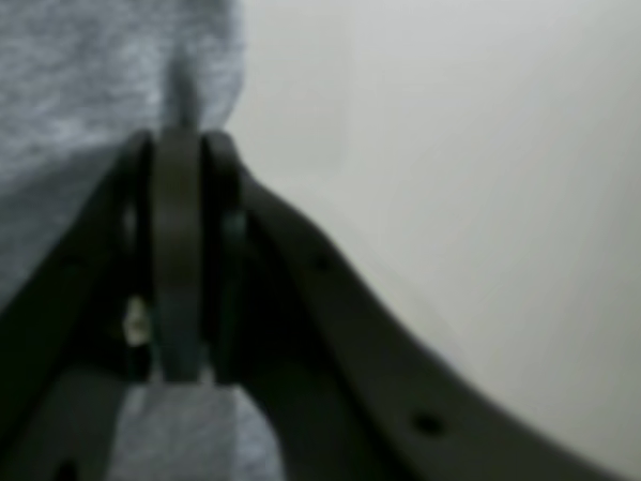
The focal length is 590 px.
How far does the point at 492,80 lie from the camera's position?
13.0 cm

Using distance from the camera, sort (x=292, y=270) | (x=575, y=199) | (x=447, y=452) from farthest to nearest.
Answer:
(x=575, y=199) → (x=292, y=270) → (x=447, y=452)

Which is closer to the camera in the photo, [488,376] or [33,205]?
[33,205]

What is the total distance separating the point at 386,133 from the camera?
0.125m

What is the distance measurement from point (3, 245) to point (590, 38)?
0.128 m

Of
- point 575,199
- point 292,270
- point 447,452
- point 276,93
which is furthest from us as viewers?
point 575,199

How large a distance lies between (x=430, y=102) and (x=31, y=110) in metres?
0.080

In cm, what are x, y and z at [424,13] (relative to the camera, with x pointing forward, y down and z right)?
(12.0, -4.5, 2.0)

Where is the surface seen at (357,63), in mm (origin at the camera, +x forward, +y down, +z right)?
(118, -35, 7)

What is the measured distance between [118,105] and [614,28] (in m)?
0.105

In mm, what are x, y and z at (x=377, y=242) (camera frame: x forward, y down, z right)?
(131, 0, 11)

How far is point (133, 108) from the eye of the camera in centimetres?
10.5

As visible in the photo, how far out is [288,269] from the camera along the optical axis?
8.1 cm

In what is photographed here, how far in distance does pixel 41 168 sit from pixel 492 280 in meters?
0.102

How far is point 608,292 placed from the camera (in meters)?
0.159

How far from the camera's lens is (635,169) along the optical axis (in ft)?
0.493

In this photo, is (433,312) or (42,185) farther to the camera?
(433,312)

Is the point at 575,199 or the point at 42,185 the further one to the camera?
the point at 575,199

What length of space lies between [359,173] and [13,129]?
0.069 metres

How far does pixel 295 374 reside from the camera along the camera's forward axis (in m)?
0.079

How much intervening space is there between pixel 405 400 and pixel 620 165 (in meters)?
0.108

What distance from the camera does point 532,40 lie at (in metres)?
0.130

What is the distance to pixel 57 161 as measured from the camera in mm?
104
